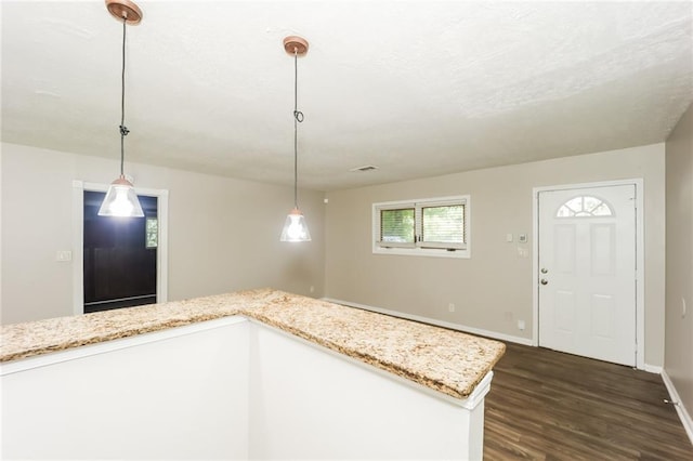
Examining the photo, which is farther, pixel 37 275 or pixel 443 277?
pixel 443 277

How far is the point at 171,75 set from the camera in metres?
1.80

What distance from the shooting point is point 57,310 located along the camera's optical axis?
3.46 meters

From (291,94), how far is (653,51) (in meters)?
2.01

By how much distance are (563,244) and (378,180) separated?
2759 mm

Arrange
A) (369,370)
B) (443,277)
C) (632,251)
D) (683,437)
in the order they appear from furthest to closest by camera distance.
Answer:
(443,277)
(632,251)
(683,437)
(369,370)

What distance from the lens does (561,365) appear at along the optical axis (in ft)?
11.1

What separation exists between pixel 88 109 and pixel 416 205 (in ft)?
14.0

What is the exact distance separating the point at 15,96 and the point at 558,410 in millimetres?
4781

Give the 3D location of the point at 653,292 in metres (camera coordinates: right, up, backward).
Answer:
(3.27, -0.66, -3.20)

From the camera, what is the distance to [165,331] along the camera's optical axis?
1.51m

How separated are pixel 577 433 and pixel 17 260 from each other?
17.9 feet

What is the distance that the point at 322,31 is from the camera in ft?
4.62

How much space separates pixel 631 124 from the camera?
2592 millimetres

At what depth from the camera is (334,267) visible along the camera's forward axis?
6.30 meters

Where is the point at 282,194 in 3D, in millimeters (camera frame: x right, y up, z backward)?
(-1196, 673, -5586)

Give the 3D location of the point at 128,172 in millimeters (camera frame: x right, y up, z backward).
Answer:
(-2816, 748, -3883)

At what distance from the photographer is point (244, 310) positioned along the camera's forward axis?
5.78 ft

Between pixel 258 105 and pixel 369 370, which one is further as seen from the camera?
pixel 258 105

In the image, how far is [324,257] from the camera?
21.0 feet

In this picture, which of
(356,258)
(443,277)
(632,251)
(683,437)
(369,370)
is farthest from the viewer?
(356,258)

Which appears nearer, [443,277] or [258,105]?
[258,105]

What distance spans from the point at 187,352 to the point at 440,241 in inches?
159
